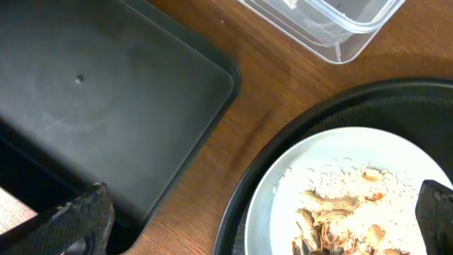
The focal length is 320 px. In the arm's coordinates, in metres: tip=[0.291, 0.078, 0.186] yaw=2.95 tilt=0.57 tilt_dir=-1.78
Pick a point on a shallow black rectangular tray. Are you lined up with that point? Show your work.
Shallow black rectangular tray: at (99, 90)
Spot straight below the gripper: (264, 149)
Gap right in the image ≈ -0.155 m
Gap up in the image ≈ 0.052 m
Image right, in the arm's axes = (cos(yaw), sin(yaw)) = (cos(2.95), sin(2.95)) = (-0.982, 0.190)
Image up, in the arm's axes = (-sin(yaw), cos(yaw)) = (-0.190, -0.982)
Move = gap right * image right + gap up * image up = -0.155 * (-0.982, 0.190) + 0.052 * (-0.190, -0.982) = (0.142, -0.081) m
New position = tip + move = (0.291, 0.078) + (0.142, -0.081) = (0.433, -0.003) m
Distance to move = sqrt(0.142^2 + (-0.081)^2) = 0.163 m
Lined up (within 0.02 m)? 0.163 >= 0.02, so no
